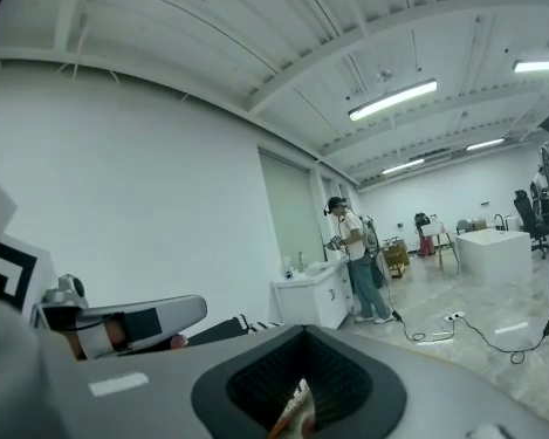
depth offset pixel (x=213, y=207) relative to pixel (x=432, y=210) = -206 cm.
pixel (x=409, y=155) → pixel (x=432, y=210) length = 161 cm.
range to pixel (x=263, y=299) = 160 cm.
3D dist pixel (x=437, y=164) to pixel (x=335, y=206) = 421 cm.
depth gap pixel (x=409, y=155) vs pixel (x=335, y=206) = 154 cm.
